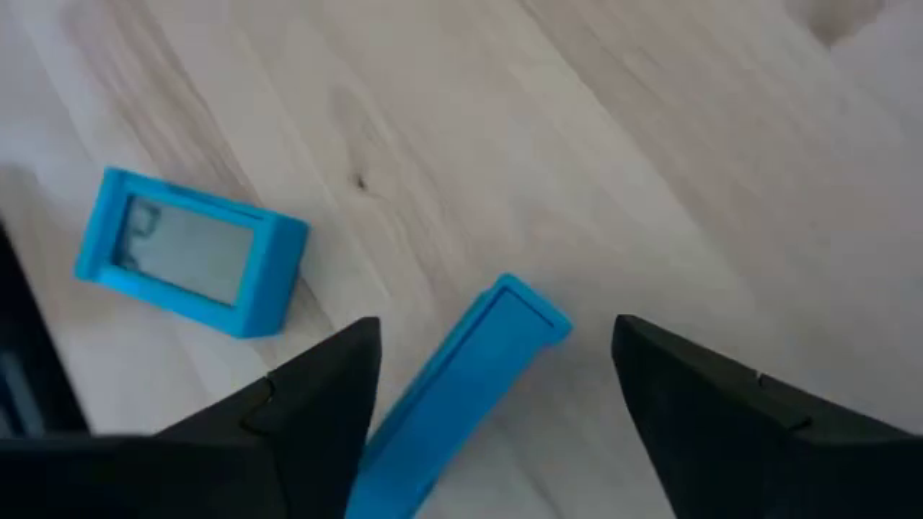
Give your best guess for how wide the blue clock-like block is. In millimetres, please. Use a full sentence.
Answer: The real-world width of the blue clock-like block is close to 34mm.
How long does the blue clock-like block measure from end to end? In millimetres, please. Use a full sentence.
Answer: At full length, the blue clock-like block measures close to 65mm.
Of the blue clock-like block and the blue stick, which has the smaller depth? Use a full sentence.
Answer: Comparing the blue clock-like block and the blue stick, the smaller distance from the camera belongs to the blue stick.
